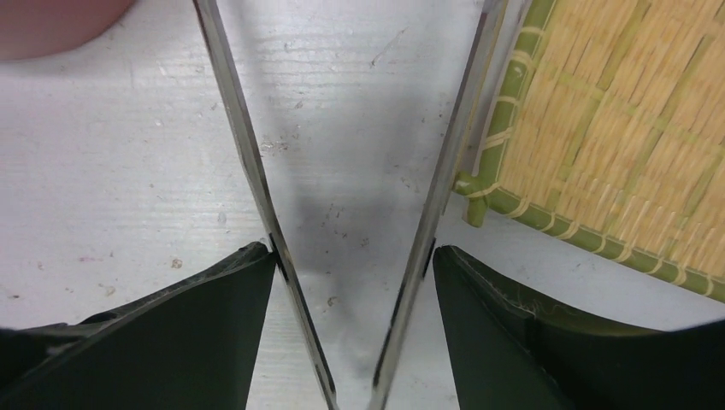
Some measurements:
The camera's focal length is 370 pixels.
The point at (614, 184) is how far from the camera? In metres, please. A rough figure will do. -> Roughly 0.17 meters
From this vantage point, how far off is the counter @ (128, 171)? In metres, please. A rough figure will do. -> Roughly 0.17 meters
Depth difference? the point at (322, 393) vs. the point at (624, 90). In metres, please. A rough figure will do. -> Roughly 0.04 meters
Looking at this photo, what's the depth of the mat @ (615, 128)? In metres, please. A rough figure will do. -> Roughly 0.16 meters
Can you tell me whether the point at (79, 102) or the point at (263, 355) is closer to the camera? -> The point at (79, 102)
Checking: how far is the point at (643, 255) from my camera right now? In metres, please. A rough figure will do. -> Roughly 0.18 meters
